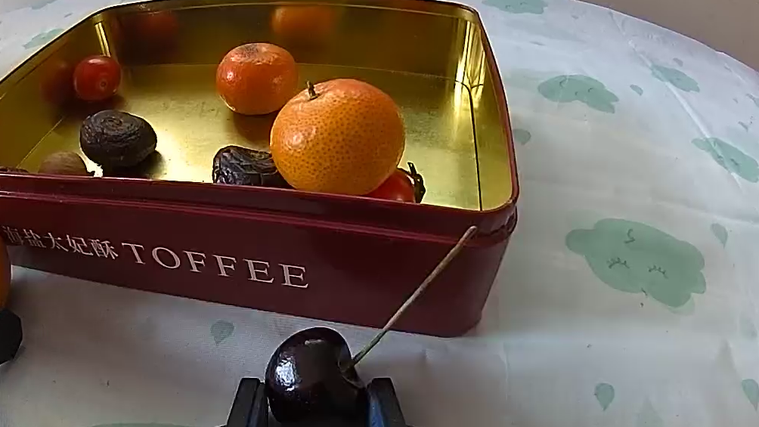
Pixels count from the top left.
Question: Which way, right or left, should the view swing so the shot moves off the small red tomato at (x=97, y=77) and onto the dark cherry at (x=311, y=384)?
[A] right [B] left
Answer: A

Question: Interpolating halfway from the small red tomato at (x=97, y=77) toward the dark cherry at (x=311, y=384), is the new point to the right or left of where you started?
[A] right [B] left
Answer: A

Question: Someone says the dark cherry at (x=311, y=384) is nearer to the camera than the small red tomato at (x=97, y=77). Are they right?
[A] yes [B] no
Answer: A

